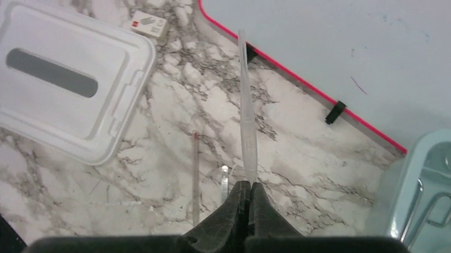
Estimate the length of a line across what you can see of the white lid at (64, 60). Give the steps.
True span ≈ 21.9 cm
Opposite edges: (31, 138), (85, 15)
Span in pixels = √((85 − 31)² + (138 − 15)²) = 134 px
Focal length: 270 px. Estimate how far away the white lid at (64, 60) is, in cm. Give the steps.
Distance = focal length × true span / span in pixels = 270 × 21.9 / 134 = 44.1 cm
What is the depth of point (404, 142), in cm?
34.4
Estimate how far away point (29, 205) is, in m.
0.423
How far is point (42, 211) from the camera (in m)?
0.420
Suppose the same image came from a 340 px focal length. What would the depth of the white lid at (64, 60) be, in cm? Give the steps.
Distance = focal length × true span / span in pixels = 340 × 21.9 / 134 = 55.6 cm
